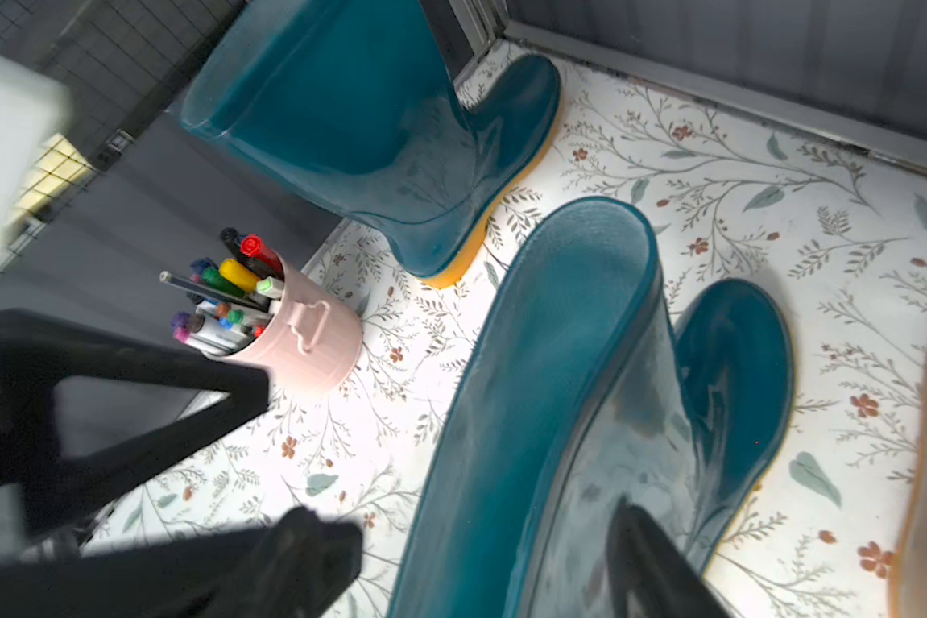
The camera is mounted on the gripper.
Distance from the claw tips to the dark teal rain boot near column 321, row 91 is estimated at 0.281 m.
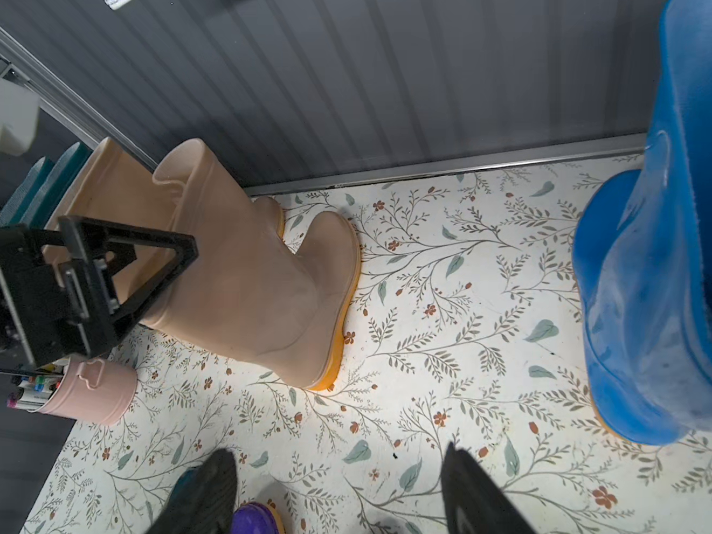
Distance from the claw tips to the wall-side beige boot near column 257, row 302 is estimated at 0.265 m.
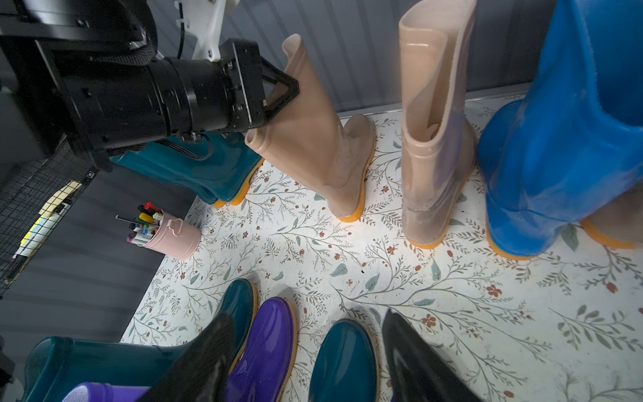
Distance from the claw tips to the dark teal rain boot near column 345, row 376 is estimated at 0.257 m.
